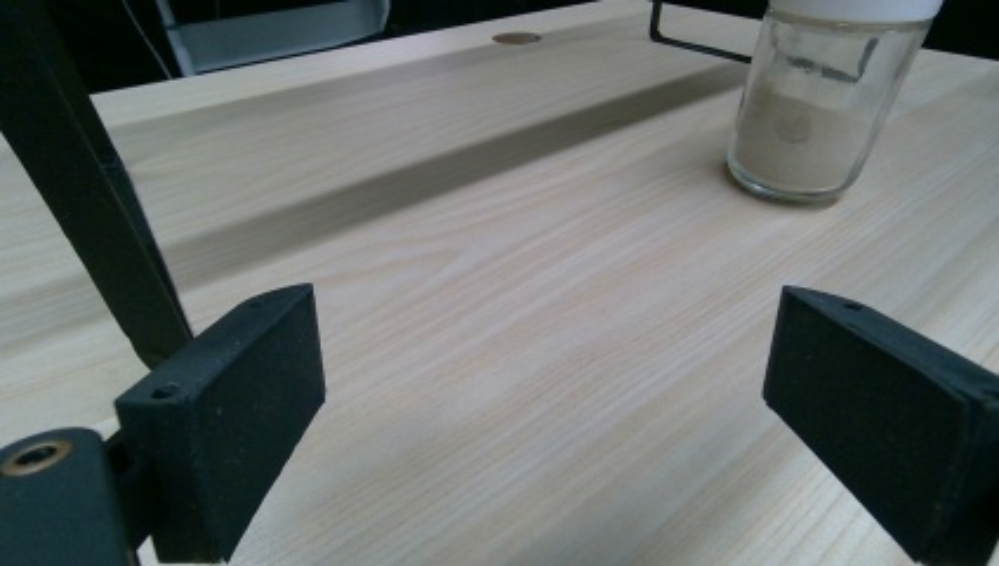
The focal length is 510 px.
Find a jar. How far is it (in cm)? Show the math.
Location: (811, 112)
Endpoints: (750, 65), (886, 111)
Apparent span = √((886 - 750)² + (111 - 65)²) = 144 px
True span ≈ 5.0 cm
Depth = focal length · true span / apparent span = 510 · 5.0 / 144 = 17.7 cm
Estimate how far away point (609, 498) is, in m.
0.113
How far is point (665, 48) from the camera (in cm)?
41.0
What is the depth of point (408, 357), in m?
0.148
